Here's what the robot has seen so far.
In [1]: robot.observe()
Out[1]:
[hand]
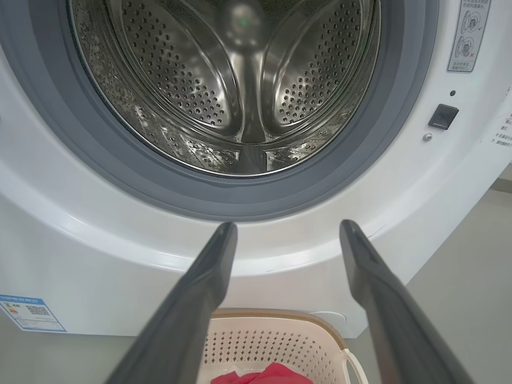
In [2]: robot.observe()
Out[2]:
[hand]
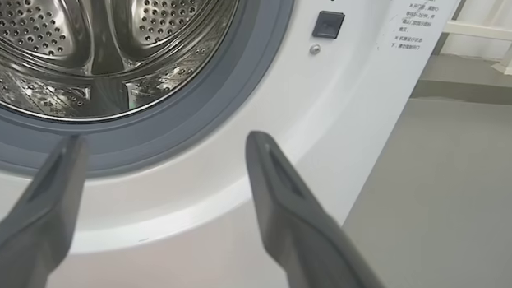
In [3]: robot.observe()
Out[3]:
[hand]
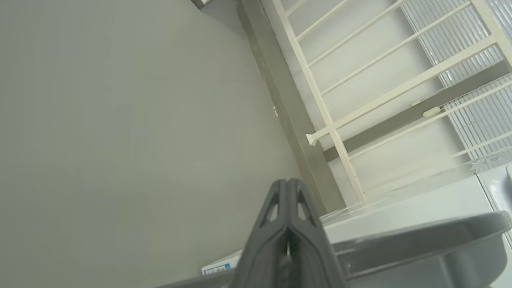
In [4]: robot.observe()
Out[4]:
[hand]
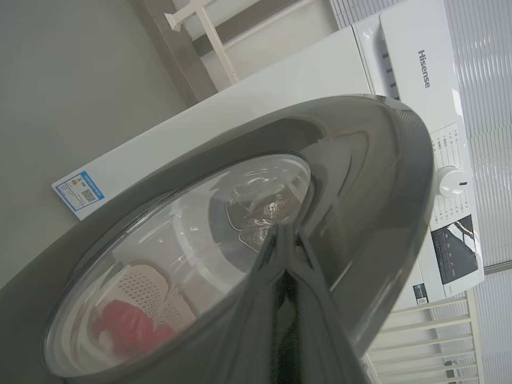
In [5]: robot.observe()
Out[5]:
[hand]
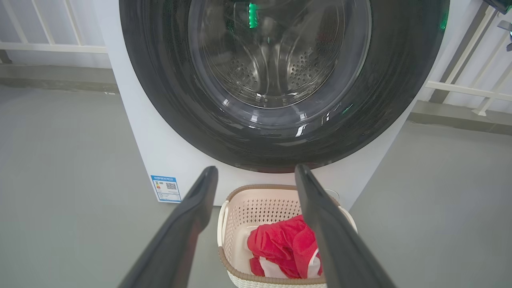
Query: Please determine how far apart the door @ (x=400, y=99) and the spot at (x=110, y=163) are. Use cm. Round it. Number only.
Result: 83
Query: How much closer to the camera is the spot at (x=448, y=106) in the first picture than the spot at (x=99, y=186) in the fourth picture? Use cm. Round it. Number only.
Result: 30
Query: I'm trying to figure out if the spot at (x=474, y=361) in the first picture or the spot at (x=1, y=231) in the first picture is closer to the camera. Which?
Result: spot at (x=1, y=231) in the first picture
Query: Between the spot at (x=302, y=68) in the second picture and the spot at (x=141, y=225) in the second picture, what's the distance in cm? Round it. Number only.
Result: 22
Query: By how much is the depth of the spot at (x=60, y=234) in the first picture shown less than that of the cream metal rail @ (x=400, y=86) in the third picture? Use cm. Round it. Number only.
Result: 74
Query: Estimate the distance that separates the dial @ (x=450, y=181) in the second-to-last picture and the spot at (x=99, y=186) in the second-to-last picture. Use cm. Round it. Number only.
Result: 61
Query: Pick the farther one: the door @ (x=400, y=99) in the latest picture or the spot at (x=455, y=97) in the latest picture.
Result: spot at (x=455, y=97) in the latest picture
